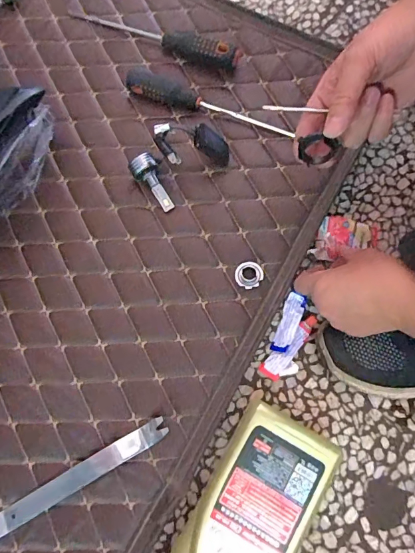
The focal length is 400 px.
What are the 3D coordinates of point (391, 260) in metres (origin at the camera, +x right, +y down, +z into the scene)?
(0.171, -0.015, 0.374)

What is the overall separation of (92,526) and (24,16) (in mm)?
654

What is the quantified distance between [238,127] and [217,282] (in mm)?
207

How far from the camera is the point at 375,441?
442 mm

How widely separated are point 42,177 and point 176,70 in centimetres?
22.9

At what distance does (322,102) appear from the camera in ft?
1.222

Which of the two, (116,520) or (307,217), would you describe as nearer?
(116,520)

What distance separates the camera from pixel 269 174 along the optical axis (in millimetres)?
504

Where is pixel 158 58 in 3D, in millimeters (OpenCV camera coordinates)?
(-67, -298, 549)

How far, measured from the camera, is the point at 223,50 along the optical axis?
51.0cm

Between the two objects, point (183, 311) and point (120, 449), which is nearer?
point (120, 449)

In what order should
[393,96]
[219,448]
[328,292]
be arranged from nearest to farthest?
[393,96] < [328,292] < [219,448]

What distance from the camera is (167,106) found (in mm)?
527

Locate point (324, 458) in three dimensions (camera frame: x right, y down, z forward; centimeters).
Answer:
(11.1, 17.3, 38.2)

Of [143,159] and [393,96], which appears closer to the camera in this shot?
[393,96]

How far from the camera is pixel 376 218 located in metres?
0.499

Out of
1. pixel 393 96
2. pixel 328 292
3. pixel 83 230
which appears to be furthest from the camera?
pixel 83 230

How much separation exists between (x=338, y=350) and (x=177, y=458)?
204 mm

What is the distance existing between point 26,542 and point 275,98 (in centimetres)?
58.8

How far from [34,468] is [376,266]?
40.7cm

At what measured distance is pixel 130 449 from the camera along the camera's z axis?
16.65 inches

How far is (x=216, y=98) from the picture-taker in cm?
52.5

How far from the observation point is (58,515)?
1.374 feet
